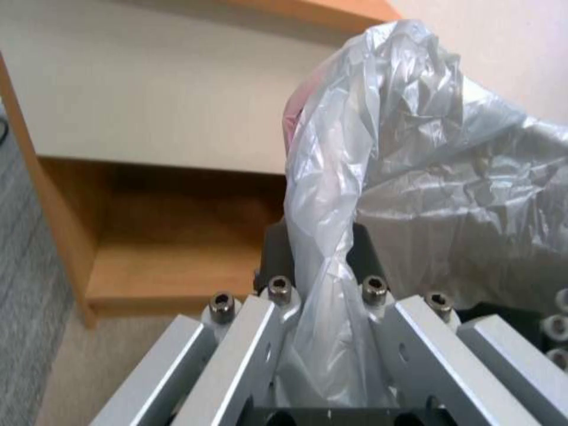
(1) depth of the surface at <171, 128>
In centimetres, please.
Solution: Around 31.7 cm.
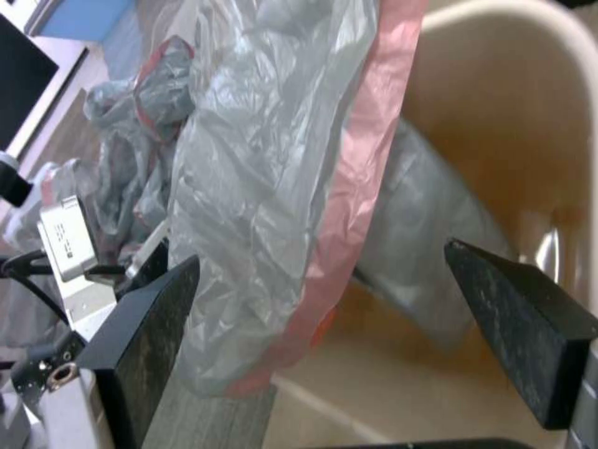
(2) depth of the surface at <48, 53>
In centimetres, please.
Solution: Around 468.9 cm.
